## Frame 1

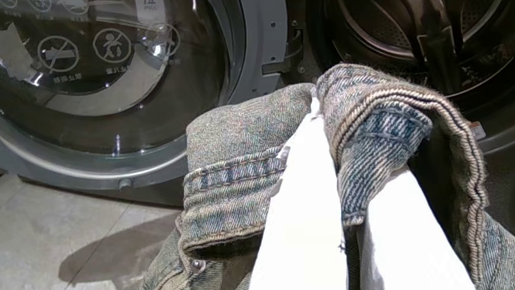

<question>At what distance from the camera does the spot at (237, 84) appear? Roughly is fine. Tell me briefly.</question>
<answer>About 73 centimeters.</answer>
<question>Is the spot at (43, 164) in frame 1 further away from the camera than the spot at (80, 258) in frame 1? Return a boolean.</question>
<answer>False</answer>
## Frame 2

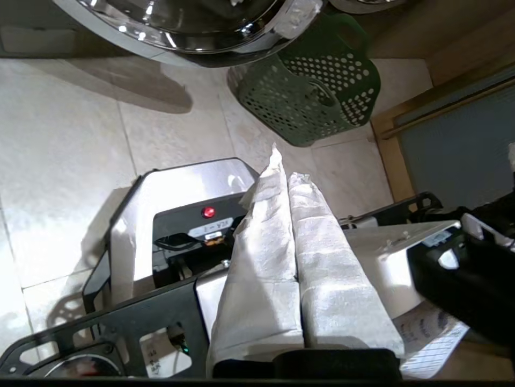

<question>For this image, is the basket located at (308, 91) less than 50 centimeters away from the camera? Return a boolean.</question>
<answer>False</answer>
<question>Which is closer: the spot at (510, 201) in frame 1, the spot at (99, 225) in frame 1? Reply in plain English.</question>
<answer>The spot at (510, 201) in frame 1, by the look of it.</answer>
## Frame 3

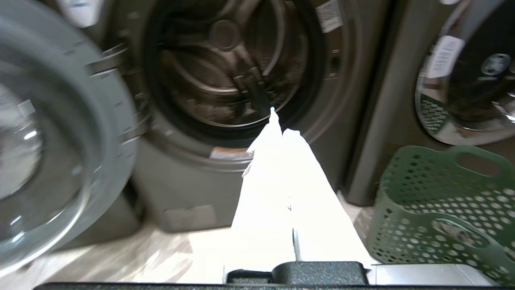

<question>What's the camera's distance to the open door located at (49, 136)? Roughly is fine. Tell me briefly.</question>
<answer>I'd estimate 63 centimeters.</answer>
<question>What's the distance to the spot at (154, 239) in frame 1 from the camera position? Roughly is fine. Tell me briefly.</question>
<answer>I'd say 110 centimeters.</answer>
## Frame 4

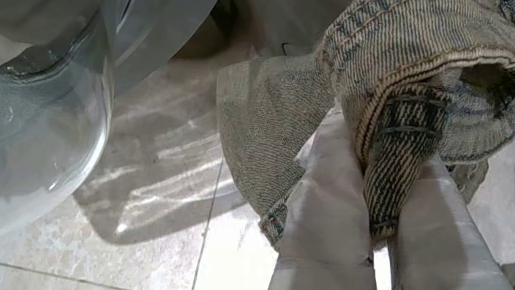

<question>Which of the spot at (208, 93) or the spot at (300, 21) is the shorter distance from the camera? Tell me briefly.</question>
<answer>It's the spot at (300, 21).</answer>
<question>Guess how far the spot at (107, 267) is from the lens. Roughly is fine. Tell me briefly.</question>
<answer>Depth: 80 centimeters.</answer>
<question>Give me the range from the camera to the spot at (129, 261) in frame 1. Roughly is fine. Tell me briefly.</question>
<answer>The spot at (129, 261) in frame 1 sits about 106 centimeters away.</answer>
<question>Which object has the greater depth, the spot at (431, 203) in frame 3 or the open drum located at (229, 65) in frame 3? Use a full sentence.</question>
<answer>My answer is the open drum located at (229, 65) in frame 3.</answer>
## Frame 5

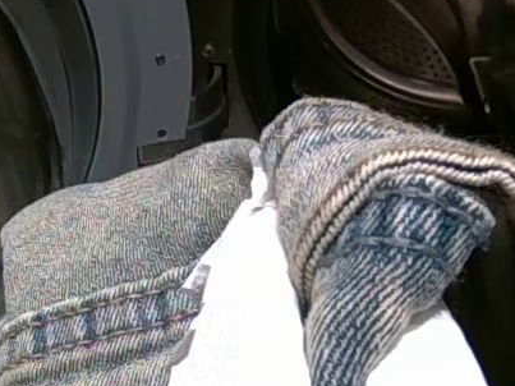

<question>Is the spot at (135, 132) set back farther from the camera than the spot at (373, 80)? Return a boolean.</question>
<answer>False</answer>
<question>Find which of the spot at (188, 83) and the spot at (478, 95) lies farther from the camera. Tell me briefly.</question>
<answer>The spot at (478, 95) is deeper.</answer>
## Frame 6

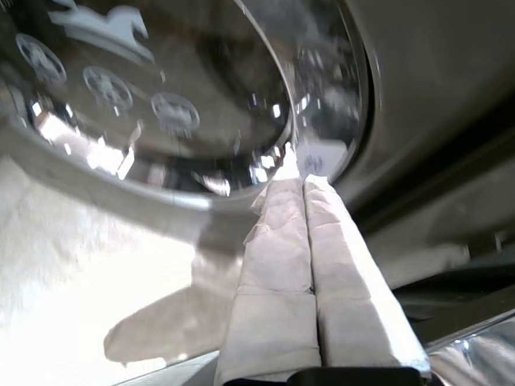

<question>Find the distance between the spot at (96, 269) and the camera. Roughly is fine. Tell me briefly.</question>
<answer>I'd say 89 centimeters.</answer>
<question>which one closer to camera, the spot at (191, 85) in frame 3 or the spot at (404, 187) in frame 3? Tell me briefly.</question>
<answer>The nearer one is the spot at (404, 187) in frame 3.</answer>
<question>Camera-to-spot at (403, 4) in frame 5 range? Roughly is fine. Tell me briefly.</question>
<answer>118 centimeters.</answer>
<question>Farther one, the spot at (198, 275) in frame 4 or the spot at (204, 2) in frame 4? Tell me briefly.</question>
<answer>The farther one is the spot at (198, 275) in frame 4.</answer>
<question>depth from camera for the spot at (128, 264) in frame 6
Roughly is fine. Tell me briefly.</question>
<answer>It's roughly 90 centimeters from the lens.</answer>
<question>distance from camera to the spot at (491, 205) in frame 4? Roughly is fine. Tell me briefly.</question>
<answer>Its depth is about 70 centimeters.</answer>
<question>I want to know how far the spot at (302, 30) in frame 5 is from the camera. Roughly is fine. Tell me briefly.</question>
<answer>Approximately 119 centimeters.</answer>
